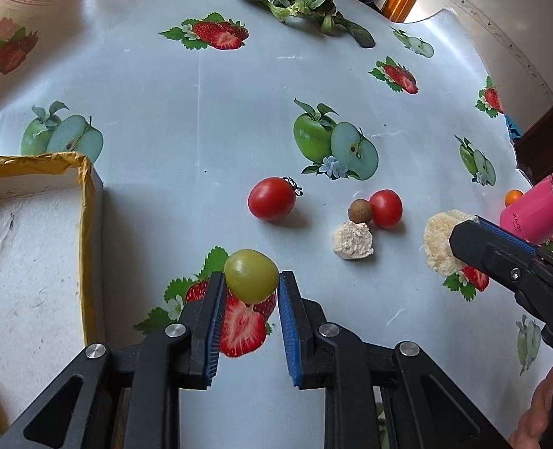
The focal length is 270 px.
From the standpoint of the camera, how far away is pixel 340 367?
6.4 cm

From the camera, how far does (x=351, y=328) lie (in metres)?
0.183

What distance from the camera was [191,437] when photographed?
126 mm

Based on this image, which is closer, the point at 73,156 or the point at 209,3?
the point at 73,156

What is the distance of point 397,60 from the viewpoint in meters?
0.329

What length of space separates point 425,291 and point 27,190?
0.346 meters

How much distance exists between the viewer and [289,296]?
102 millimetres

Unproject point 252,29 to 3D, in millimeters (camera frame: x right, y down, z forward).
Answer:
(-22, -222, 245)

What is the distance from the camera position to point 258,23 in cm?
25.2

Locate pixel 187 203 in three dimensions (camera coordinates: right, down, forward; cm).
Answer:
(-6.4, -1.5, 18.5)

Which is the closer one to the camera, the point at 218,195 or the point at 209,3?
the point at 218,195

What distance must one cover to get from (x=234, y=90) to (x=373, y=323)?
0.748 ft

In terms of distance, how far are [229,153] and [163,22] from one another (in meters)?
0.177

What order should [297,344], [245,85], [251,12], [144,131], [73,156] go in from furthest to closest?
[251,12], [245,85], [144,131], [73,156], [297,344]

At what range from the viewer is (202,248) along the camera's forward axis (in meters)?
0.178

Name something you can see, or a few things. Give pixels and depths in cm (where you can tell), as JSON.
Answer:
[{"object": "pink bottle", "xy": [542, 204]}, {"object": "pale crumbly chunk", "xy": [352, 241], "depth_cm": 19.6}, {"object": "small orange fruit", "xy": [513, 197]}, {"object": "fruit-print tablecloth", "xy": [199, 99], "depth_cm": 20.5}, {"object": "small brown round fruit", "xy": [360, 211], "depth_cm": 20.3}, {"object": "green grape", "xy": [251, 280], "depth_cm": 11.5}]

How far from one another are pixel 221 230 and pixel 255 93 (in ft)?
0.425

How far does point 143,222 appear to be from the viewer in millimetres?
172
